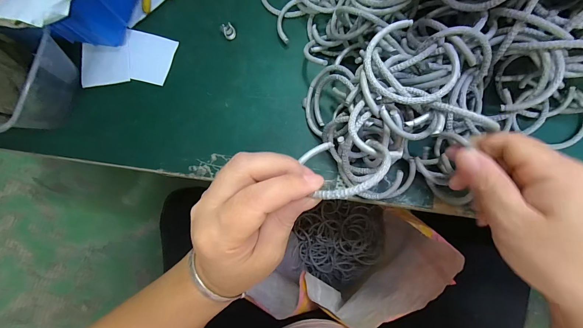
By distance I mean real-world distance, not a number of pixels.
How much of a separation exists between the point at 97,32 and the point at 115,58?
3.2 centimetres

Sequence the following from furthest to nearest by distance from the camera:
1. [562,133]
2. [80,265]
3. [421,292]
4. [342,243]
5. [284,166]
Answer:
1. [80,265]
2. [342,243]
3. [421,292]
4. [562,133]
5. [284,166]

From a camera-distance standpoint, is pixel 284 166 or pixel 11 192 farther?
pixel 11 192

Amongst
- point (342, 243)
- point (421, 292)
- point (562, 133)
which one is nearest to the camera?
point (562, 133)

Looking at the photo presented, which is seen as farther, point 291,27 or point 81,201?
point 81,201

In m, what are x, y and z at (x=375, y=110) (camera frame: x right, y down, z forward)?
(0.060, -0.038, 0.202)

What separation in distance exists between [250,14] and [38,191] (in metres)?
1.256

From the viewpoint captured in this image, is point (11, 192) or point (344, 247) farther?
point (11, 192)

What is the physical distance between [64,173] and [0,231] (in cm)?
38.4

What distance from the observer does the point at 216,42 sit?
29.8 centimetres

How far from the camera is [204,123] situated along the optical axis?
286mm

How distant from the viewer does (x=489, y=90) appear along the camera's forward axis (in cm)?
26.8

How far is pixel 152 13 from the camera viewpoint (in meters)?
0.312

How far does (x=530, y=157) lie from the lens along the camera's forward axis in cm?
17.0

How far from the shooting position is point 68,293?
3.568ft

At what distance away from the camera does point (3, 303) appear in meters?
1.105

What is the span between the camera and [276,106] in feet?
0.932

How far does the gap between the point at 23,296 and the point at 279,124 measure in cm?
138.1

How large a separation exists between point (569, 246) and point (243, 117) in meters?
0.256

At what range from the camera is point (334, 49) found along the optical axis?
0.946ft

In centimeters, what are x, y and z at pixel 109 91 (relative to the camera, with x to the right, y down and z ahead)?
(-19.5, -7.7, 30.1)

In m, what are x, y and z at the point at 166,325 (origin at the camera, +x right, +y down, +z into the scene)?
(-0.096, 0.123, 0.214)

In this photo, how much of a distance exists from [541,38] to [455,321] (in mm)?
335
